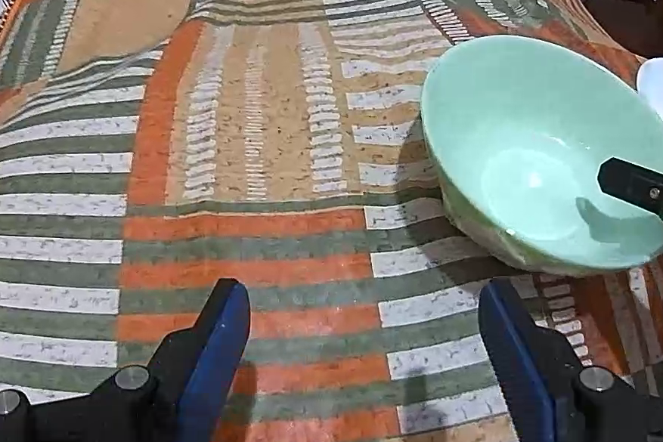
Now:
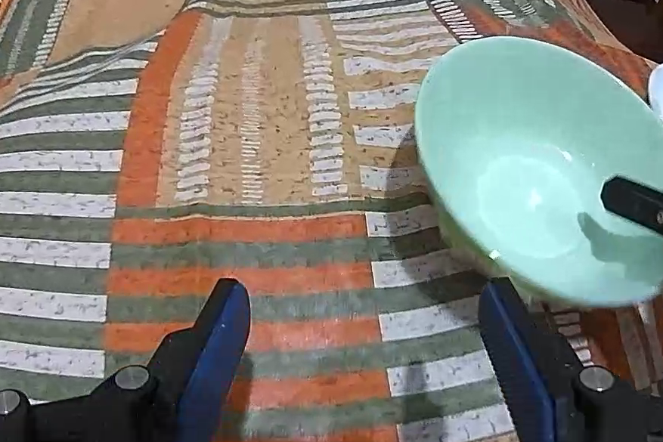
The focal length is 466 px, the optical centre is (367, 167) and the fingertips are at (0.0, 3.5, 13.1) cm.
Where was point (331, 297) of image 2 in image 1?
[333, 287]
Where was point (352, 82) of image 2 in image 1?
[350, 84]
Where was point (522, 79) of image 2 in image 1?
[518, 76]
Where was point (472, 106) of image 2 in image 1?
[470, 104]
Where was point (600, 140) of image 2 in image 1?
[595, 129]
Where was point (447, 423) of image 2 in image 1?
[445, 404]
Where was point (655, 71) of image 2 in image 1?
[643, 65]
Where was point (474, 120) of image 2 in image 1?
[466, 117]
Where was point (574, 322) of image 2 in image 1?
[566, 293]
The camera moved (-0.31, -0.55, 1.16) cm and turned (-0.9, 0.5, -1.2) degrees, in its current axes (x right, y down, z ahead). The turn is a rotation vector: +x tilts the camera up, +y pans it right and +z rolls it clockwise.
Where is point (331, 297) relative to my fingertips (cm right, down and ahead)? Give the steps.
Match in image 1: (333, 287)
Lens distortion: too large to triangulate
Depth ~ 19.2 cm
Right of the camera = (x - centre x) * depth / focal length = (331 - 367) * 19.2 / 466 = -1.5 cm
Down from the camera = (y - centre y) * depth / focal length = (297 - 167) * 19.2 / 466 = 5.4 cm
From the fingertips = (right, down, depth) - fingertips = (-1.5, 5.4, 19.2) - (0.0, 3.5, 13.1) = (-1.5, 1.9, 6.1) cm
Is that point where the fingertips would close? no
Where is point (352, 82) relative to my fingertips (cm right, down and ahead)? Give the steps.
Match in image 1: (350, 84)
Lens distortion: small
Corrected for the turn = (350, 84) rotated by (0.9, -0.5, 1.2) degrees = (348, 76)
Disparity in y = 76 - 82 = -6 px, too small to triangulate
Depth ~ 25.7 cm
Right of the camera = (x - centre x) * depth / focal length = (352 - 367) * 25.7 / 466 = -0.8 cm
Down from the camera = (y - centre y) * depth / focal length = (82 - 167) * 25.7 / 466 = -4.7 cm
From the fingertips = (right, down, depth) - fingertips = (-0.8, -4.7, 25.7) - (0.0, 3.5, 13.1) = (-0.8, -8.2, 12.6) cm
Is that point where the fingertips would close? no
